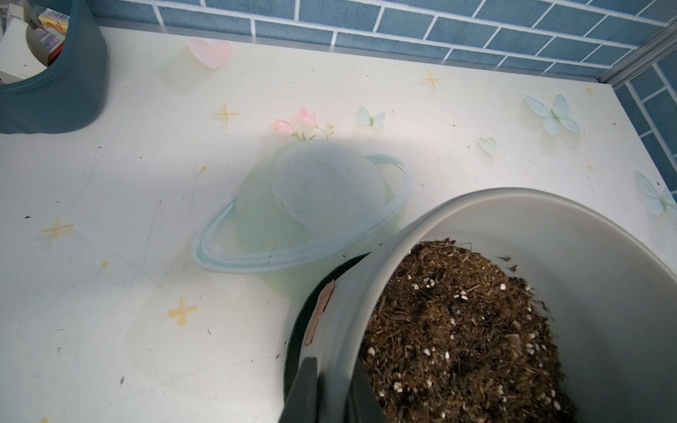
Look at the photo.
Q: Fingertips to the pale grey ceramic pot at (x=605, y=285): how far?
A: 16.1 cm
